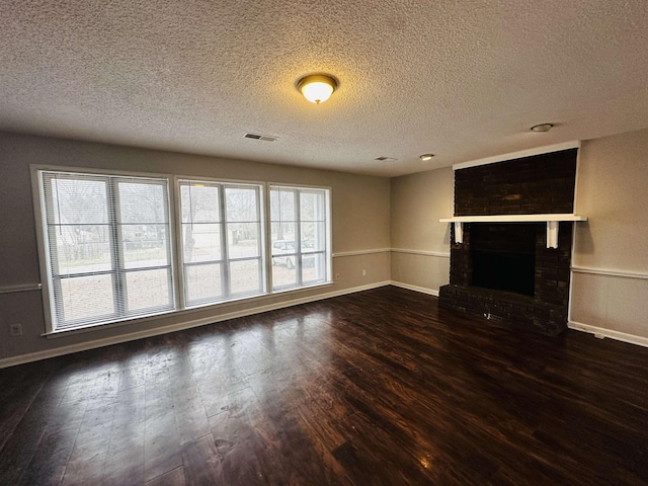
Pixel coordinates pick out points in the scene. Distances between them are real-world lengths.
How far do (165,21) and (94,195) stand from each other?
9.35 feet

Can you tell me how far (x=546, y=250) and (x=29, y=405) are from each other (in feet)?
19.6

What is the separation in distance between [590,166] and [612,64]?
90.4 inches

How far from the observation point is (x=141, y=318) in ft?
11.7

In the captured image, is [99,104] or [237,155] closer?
[99,104]

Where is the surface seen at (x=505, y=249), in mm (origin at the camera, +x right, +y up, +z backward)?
(2958, -107, -4336)

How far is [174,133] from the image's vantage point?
3000 millimetres

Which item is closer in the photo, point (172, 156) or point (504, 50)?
point (504, 50)

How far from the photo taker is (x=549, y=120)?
2736mm

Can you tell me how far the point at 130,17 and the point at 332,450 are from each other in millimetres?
2736

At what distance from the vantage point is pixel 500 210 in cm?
424

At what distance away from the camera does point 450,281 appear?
4.93 m

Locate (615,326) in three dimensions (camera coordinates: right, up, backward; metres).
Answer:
(3.63, -1.04, -3.32)

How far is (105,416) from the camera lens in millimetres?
2133

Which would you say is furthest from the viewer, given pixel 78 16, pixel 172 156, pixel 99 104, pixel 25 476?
pixel 172 156

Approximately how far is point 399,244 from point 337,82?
4641 millimetres

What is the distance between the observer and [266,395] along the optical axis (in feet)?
7.74

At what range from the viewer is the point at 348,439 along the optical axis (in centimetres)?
185

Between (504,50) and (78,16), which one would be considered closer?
(78,16)

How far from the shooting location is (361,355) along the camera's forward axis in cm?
301

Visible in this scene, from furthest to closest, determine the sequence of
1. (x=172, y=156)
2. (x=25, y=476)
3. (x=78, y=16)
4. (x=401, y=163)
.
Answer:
(x=401, y=163)
(x=172, y=156)
(x=25, y=476)
(x=78, y=16)

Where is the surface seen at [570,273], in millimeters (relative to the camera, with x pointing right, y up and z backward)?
(3366, -422, -3637)

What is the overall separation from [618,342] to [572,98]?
9.82 feet
